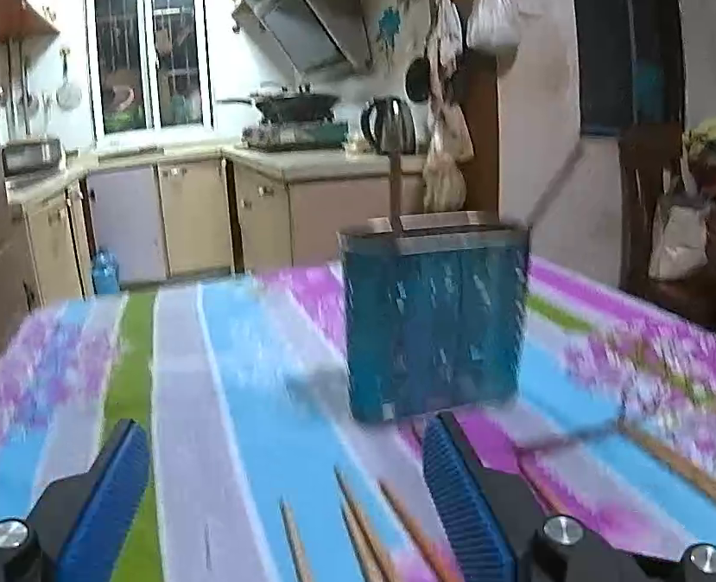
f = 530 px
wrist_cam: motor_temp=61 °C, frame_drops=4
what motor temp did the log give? 61 °C
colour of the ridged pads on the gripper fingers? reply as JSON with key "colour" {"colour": "blue"}
Compute the depth of the surface at (187,132) in camera coordinates. (in centimeters) Spell it out. Three hundred twenty-six centimetres
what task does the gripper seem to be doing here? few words putting chopsticks in a holder
Which is nearest the camera out of the blue holder located at (436,324) and the surface at (148,34)? The blue holder located at (436,324)
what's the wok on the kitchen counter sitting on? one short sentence The wok is sitting on the gas stove.
Identify whichever of the striped worktop located at (199,506) and the surface at (136,106) lies farther from the camera. The surface at (136,106)
Say how far the striped worktop located at (199,506) is from the blue holder located at (436,324). (in centimeters) Spell it out. Twenty centimetres
